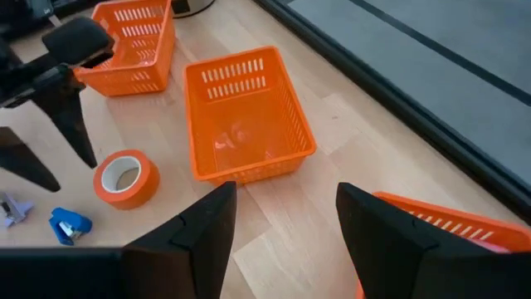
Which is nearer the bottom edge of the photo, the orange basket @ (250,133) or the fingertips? The fingertips are closer to the bottom edge than the orange basket @ (250,133).
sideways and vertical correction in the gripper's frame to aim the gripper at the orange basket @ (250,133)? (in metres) Move the gripper 0.028 metres left and 0.041 metres down.
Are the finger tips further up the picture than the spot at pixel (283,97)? No.
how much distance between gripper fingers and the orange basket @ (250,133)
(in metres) roughly 0.220 metres
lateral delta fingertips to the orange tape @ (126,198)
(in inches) Should be 5.9 inches left.
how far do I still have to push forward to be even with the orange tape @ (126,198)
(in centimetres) I'd say 13.8 centimetres.
